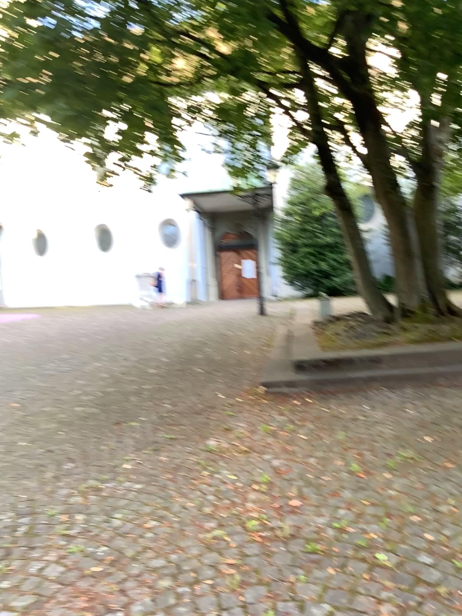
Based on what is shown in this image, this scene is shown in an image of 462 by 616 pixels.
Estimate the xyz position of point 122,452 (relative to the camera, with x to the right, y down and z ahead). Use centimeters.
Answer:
(-79, 111, 376)

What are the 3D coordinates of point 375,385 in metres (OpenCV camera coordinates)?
(1.41, 0.81, 4.96)

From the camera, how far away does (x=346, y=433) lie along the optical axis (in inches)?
150

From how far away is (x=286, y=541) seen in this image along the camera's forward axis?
7.85ft

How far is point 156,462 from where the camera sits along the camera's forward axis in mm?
3531

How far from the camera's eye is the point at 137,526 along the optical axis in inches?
104

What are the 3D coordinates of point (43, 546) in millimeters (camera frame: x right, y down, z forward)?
(-925, 1214, 2535)

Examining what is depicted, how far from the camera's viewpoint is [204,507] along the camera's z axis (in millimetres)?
2811

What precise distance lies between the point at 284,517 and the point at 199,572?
60cm

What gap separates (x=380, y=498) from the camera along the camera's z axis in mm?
2725

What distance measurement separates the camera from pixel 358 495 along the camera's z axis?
2.78 m

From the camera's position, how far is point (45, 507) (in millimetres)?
2959

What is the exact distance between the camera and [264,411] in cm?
458

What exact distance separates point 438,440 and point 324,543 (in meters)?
1.52
